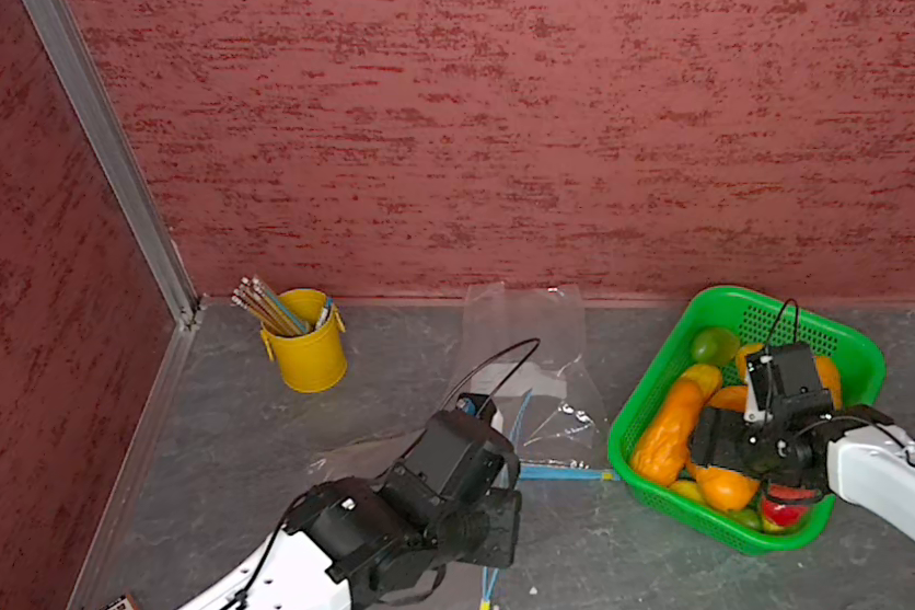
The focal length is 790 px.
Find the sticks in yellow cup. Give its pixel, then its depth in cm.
(250, 292), 99.8 cm
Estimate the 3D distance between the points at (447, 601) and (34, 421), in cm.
51.3
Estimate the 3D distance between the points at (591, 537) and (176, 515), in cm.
52.5
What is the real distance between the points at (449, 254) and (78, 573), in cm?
64.9
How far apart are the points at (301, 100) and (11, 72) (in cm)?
30.7
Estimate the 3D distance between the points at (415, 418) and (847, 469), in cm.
60.5
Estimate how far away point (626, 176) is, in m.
1.072
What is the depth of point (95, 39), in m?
0.941
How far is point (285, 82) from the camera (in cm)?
97.8
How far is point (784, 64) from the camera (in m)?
0.953
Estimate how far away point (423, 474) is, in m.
0.577
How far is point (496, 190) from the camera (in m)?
1.099
